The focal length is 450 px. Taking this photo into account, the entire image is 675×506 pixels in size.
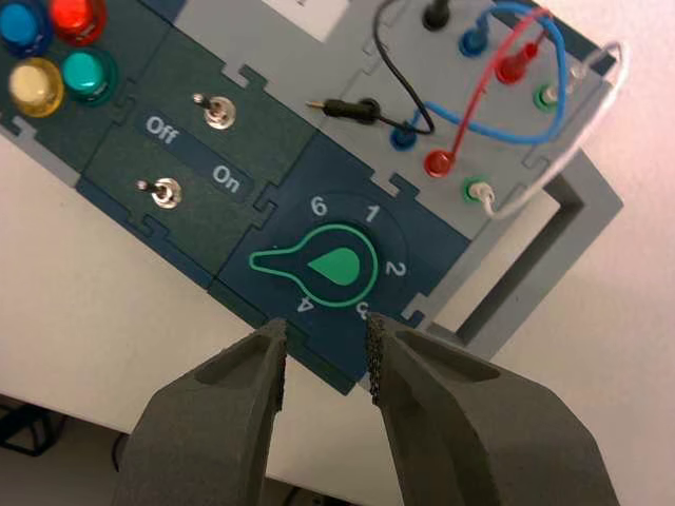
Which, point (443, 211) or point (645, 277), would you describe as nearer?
point (443, 211)

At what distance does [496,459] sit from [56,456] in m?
0.68

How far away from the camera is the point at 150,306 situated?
0.35 meters

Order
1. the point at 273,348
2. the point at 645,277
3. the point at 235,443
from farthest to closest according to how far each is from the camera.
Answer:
the point at 645,277, the point at 273,348, the point at 235,443

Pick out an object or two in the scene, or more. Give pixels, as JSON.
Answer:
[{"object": "green knob", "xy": [320, 265]}]

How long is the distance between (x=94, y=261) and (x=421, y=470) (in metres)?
0.33

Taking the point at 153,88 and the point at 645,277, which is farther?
the point at 645,277

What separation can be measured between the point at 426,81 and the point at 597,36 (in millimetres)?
163

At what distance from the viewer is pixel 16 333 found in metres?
0.36

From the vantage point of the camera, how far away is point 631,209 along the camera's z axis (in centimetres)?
32.3

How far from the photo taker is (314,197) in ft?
0.79

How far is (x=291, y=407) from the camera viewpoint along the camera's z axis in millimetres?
351

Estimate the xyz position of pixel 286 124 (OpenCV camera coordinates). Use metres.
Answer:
(-0.028, -0.069, 0.239)

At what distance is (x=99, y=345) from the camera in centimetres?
35.6

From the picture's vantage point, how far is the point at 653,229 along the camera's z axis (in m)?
0.32

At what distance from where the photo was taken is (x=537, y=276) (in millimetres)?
243

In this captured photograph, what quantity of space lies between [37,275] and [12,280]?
0.082 feet

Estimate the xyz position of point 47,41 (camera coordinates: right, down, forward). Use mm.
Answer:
(-167, -122, 243)
